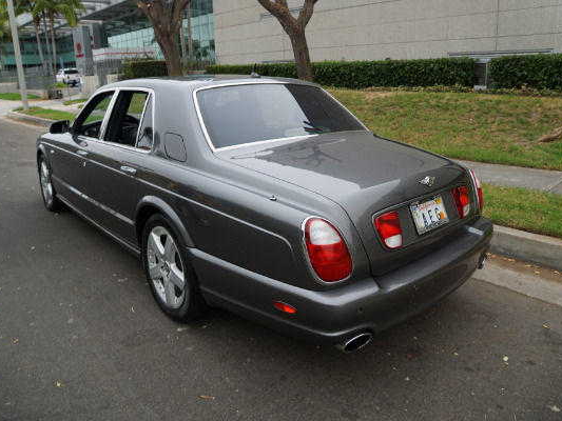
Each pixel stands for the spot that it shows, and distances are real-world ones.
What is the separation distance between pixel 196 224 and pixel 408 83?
42.4 feet

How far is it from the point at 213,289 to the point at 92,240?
8.92 ft

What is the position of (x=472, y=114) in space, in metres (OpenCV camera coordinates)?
(3.90, -1.96, 10.03)

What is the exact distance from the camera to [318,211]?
2.52 m

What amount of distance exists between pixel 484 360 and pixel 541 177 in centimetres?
464

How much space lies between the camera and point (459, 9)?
16.8 meters

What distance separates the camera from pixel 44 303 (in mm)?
3828

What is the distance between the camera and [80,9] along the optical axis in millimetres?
45827

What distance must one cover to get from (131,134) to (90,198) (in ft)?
3.11

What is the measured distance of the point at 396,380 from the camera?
2812 millimetres

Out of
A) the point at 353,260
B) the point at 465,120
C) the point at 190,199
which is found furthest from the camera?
the point at 465,120

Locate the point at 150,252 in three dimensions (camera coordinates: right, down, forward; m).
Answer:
(-0.97, 0.31, 3.66)

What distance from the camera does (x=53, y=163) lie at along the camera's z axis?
18.3 feet

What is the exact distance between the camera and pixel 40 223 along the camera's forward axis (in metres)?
5.85

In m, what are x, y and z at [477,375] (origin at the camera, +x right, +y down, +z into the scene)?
(1.13, 0.95, 2.84)

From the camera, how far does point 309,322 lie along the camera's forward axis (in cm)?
250

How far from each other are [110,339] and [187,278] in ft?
2.20

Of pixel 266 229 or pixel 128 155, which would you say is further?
pixel 128 155

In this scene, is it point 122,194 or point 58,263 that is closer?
point 122,194

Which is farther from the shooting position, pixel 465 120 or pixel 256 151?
pixel 465 120

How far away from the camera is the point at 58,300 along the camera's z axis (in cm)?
388

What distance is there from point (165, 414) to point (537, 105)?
9.81 meters

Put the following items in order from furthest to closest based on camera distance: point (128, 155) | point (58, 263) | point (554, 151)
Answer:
1. point (554, 151)
2. point (58, 263)
3. point (128, 155)
